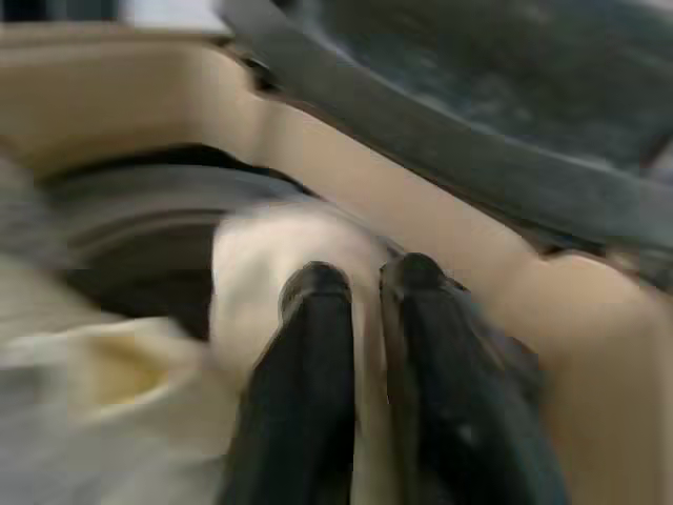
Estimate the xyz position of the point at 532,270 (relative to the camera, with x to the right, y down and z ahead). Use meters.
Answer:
(0.151, 0.021, 0.320)

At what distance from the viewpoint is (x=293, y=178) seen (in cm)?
42.3

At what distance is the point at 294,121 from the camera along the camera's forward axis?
0.395m

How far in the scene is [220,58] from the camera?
1.307 feet

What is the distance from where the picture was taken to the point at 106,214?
38.3cm

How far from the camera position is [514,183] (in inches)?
12.69

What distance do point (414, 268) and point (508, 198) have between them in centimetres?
27.2

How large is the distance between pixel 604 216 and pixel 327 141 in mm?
227

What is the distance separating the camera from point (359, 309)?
0.093 meters

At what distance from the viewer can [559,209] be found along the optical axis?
0.308 metres

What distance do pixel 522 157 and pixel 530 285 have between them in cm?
9.7

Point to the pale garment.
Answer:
(276, 263)

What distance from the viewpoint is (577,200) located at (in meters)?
0.303

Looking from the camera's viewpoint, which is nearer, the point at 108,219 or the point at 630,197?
the point at 630,197

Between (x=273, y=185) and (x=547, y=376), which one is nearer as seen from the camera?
(x=547, y=376)

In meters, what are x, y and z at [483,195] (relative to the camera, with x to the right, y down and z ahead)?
(0.118, -0.038, 0.333)

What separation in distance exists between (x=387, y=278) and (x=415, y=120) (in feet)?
0.955
